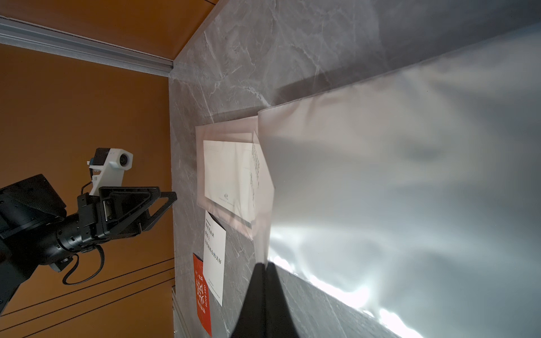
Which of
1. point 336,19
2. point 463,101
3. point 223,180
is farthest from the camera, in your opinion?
point 223,180

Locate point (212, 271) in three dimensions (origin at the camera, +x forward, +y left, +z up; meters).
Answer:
(0.373, 0.103, -0.196)

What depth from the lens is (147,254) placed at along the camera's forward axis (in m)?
0.641

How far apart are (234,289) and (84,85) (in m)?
0.615

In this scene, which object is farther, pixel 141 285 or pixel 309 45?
pixel 141 285

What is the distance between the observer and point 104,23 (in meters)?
0.423

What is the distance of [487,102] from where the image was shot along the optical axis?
0.266 ft

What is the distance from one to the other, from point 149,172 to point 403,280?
677 mm

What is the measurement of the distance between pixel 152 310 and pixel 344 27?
910 mm

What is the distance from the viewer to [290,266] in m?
0.173

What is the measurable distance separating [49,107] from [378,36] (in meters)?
0.707

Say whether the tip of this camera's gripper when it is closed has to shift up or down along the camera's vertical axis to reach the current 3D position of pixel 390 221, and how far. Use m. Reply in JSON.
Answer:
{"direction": "up", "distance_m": 0.019}

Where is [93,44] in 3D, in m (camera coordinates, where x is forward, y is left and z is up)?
(0.493, 0.446, 0.294)

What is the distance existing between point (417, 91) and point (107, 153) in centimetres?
41.3

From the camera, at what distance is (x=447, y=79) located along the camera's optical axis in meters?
0.089

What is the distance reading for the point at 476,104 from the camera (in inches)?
3.27

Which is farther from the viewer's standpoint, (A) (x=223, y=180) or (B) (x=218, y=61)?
(B) (x=218, y=61)

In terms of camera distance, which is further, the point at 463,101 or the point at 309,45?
the point at 309,45

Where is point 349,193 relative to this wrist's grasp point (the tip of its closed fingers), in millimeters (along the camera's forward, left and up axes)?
(34, -57, 33)

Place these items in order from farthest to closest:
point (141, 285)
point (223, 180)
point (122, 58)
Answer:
point (141, 285)
point (122, 58)
point (223, 180)

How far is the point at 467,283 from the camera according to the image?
90 millimetres

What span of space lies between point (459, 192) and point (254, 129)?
6.90 inches

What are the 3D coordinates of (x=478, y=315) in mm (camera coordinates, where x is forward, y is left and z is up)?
(87, -99, -65)

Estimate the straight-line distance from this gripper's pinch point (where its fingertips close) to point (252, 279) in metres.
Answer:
0.015

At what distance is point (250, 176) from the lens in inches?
8.66

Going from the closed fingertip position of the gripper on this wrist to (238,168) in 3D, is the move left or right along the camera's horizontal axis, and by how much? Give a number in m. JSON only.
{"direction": "left", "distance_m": 0.035}

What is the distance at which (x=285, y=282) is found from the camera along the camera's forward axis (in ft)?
0.695
